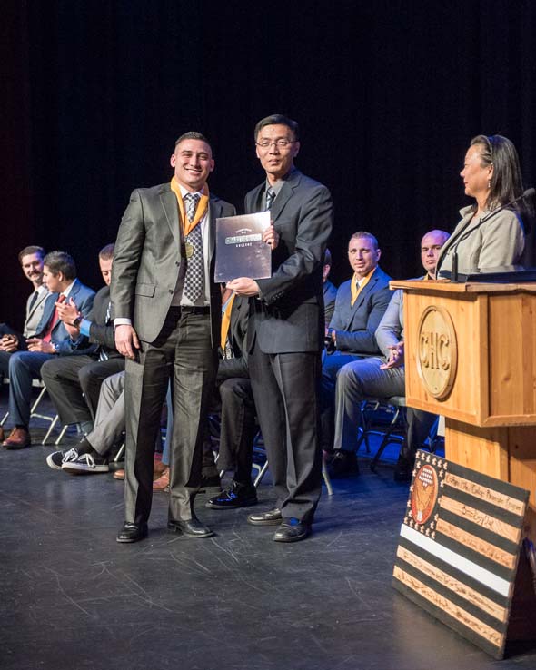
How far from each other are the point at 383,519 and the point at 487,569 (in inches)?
61.5

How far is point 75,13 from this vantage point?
8.48 meters

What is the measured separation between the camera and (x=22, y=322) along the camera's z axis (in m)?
8.94

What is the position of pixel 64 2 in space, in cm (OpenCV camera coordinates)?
(-182, -298, 846)

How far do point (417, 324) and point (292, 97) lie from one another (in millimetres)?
5051

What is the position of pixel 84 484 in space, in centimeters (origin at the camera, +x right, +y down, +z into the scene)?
(-99, 81, 511)

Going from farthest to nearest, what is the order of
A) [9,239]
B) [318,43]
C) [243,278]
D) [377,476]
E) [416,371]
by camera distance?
1. [9,239]
2. [318,43]
3. [377,476]
4. [243,278]
5. [416,371]

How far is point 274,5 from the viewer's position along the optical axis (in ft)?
25.3

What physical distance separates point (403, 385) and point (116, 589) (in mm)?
2360

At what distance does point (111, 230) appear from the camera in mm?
8672

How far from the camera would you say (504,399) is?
262 centimetres

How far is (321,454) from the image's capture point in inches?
156

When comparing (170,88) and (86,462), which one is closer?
(86,462)

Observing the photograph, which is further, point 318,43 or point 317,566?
point 318,43

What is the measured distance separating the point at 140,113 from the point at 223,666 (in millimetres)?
6713

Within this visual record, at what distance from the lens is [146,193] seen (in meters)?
3.88

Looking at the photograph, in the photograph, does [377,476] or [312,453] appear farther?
[377,476]

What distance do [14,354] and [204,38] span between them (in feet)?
11.3

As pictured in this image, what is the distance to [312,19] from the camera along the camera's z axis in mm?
7445

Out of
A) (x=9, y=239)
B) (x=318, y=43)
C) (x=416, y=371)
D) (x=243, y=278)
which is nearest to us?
(x=416, y=371)

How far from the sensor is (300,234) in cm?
387

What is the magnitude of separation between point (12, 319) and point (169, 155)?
2141mm

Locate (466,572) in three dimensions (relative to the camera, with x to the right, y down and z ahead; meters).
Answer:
(0.58, 0.69, 2.74)
